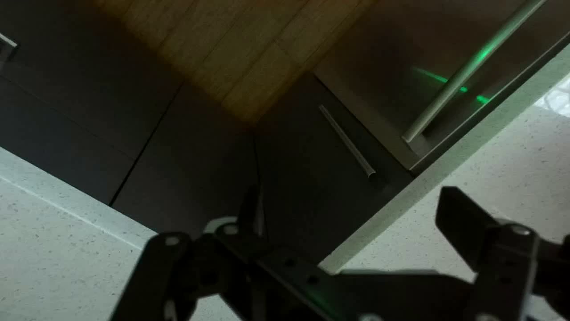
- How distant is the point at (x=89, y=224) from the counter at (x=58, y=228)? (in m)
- Approx. 0.031 m
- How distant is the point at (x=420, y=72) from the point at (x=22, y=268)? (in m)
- Approx. 0.636 m
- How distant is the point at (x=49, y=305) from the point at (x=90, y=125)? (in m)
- Approx. 0.242 m
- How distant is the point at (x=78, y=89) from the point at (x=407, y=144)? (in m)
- Approx. 0.532 m
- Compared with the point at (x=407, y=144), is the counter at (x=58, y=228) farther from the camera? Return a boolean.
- False
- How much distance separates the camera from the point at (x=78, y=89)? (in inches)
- Approx. 21.2 in
